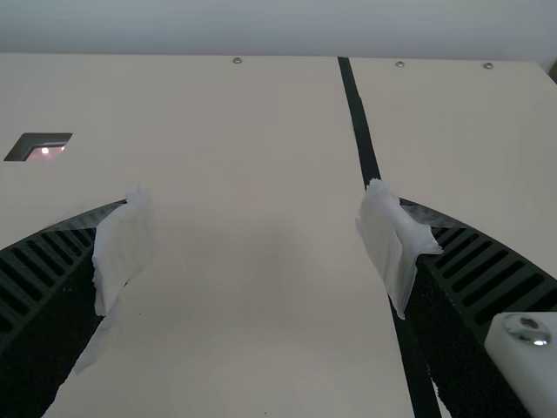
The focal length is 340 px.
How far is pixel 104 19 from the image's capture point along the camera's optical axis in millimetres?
550

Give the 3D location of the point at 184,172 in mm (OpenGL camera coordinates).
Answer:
(-104, 39, -376)

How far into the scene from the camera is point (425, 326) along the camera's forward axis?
0.086 metres

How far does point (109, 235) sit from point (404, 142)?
388 millimetres

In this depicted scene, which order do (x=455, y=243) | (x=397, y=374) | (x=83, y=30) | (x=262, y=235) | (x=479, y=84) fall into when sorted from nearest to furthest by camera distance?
(x=455, y=243) → (x=397, y=374) → (x=262, y=235) → (x=479, y=84) → (x=83, y=30)

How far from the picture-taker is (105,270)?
0.295 feet

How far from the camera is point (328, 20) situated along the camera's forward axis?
1.804 feet

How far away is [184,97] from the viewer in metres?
0.465

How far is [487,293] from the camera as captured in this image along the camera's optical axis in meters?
0.073

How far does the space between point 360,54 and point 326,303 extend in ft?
1.542

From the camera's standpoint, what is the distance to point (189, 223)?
33.3cm

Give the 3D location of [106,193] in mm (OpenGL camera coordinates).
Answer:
(-180, 16, -355)

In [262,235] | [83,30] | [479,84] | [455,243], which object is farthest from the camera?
[83,30]

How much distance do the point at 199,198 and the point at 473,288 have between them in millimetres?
307

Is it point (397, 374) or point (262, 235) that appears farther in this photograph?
point (262, 235)

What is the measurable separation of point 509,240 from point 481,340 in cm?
31.7

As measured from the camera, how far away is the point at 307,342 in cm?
26.1

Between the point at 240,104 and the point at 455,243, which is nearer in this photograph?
the point at 455,243

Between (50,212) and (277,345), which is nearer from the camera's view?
(277,345)

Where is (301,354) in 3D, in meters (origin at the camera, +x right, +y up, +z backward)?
(0.017, -0.110, -0.256)

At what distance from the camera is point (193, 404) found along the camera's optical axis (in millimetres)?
234

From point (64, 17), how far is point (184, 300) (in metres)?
0.541

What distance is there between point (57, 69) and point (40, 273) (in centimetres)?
56.2
